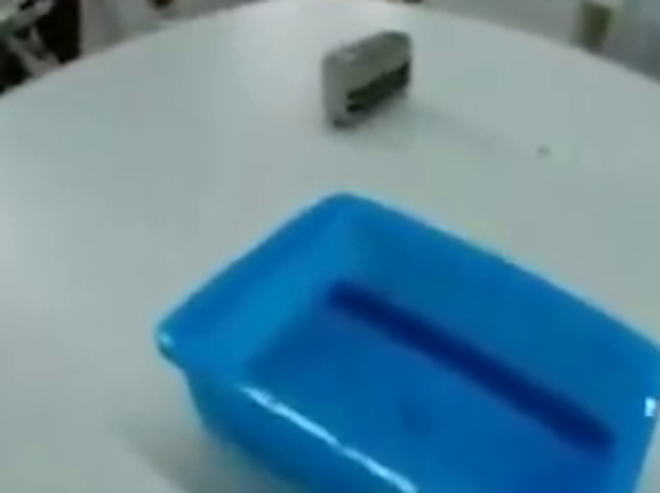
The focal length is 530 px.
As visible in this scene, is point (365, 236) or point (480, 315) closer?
point (480, 315)

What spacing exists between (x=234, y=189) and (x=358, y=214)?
14.3cm

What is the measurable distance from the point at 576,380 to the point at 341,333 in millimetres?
114

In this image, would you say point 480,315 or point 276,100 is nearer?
point 480,315

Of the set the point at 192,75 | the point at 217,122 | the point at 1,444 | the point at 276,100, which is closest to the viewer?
the point at 1,444

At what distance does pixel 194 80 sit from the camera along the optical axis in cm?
58.1

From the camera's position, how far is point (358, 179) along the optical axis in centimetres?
38.0

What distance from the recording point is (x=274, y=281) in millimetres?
230

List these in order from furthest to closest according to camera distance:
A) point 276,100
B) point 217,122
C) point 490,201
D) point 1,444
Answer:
point 276,100
point 217,122
point 490,201
point 1,444

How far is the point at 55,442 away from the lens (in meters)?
0.201

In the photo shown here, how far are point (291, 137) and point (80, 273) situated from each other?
211 mm

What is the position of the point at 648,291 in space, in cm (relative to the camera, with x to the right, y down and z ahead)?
(20.8, 1.3, 30.0)

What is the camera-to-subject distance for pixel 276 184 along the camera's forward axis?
373mm

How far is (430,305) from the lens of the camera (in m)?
0.250

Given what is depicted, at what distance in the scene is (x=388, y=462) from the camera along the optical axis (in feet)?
0.646

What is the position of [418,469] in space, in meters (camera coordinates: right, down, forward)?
(0.037, 0.087, 0.195)

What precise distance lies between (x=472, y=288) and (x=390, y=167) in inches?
7.21

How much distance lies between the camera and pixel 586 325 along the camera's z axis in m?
0.202

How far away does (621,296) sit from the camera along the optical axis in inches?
11.55

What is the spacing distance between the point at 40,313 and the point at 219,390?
0.159m

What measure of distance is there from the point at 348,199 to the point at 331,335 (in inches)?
2.62

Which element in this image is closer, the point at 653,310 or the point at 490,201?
the point at 653,310

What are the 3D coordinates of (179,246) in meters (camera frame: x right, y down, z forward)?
(-0.091, -0.002, 0.315)
